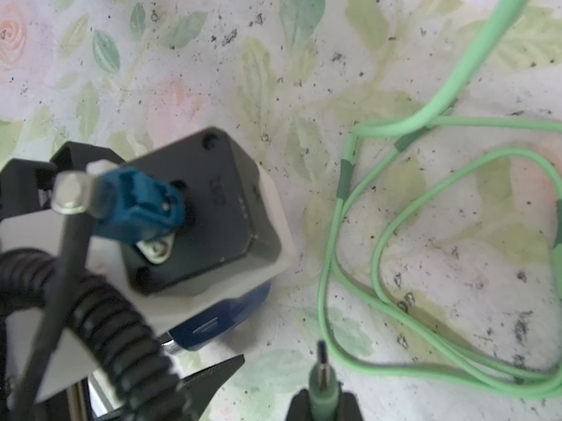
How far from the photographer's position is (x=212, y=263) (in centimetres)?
9.2

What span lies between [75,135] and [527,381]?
12.08 inches

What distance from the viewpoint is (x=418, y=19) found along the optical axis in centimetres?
17.7

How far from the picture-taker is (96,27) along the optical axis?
27.3 cm

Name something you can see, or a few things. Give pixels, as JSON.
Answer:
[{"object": "mint-green rubbery charging cable", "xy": [511, 4]}]

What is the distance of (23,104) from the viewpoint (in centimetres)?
30.5

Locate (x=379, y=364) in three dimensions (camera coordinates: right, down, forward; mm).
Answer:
(51, 73, 187)

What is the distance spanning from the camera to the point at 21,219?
13.2 cm

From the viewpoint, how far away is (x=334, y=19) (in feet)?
0.65

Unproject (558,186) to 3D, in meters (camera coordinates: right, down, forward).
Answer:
(0.122, -0.010, 0.150)

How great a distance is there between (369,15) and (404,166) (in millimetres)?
77

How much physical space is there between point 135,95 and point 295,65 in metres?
0.12

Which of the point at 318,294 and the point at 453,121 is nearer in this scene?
the point at 453,121

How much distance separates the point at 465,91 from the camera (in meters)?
0.17

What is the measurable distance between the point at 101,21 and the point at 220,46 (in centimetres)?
10.2

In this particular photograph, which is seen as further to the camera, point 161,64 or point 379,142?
point 161,64

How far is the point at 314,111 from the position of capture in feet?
0.66

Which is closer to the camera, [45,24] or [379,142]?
[379,142]
